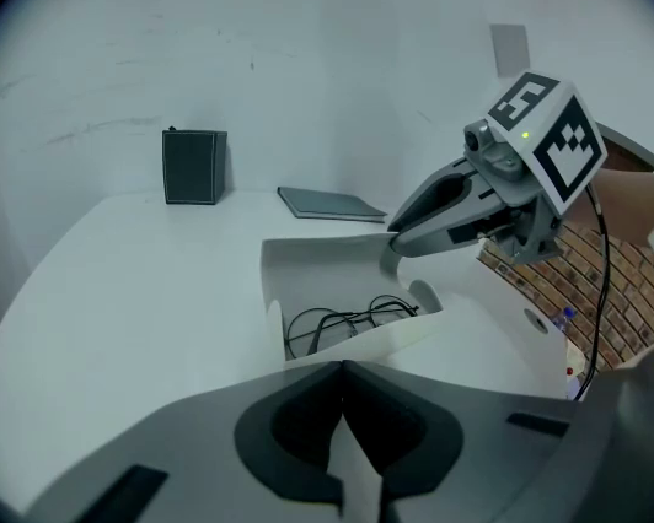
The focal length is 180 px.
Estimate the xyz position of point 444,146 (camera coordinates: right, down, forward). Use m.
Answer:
(0.410, -0.422, 0.537)

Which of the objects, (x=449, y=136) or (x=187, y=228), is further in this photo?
(x=449, y=136)

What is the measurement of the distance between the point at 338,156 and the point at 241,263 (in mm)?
376

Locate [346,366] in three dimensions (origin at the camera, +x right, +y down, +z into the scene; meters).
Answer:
(0.010, 0.060, 0.096)

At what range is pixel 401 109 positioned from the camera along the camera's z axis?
0.410 metres

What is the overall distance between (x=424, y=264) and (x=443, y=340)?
15.8 centimetres

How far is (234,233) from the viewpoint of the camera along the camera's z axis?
0.234 m

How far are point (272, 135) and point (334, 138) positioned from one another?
5.74 inches

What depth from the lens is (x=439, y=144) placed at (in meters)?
0.523

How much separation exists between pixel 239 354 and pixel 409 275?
0.224 m

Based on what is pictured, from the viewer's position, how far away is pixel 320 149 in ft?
1.321

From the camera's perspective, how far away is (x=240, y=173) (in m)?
0.364

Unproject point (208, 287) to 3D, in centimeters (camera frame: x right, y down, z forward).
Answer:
(-10.6, 2.2, 15.1)

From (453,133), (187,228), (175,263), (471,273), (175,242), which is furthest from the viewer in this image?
(453,133)

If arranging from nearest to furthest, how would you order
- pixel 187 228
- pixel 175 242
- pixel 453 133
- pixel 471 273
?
pixel 175 242, pixel 187 228, pixel 471 273, pixel 453 133

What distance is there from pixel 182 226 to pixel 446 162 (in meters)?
0.812

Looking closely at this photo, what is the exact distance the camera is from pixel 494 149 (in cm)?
10.2

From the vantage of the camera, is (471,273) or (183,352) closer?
(183,352)

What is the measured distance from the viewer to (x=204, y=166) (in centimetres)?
25.1

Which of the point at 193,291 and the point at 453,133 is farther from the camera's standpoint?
the point at 453,133

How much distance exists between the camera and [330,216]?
34.4 centimetres

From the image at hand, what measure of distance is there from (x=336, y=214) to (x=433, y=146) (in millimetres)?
484

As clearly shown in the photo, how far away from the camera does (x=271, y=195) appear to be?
39.0 cm
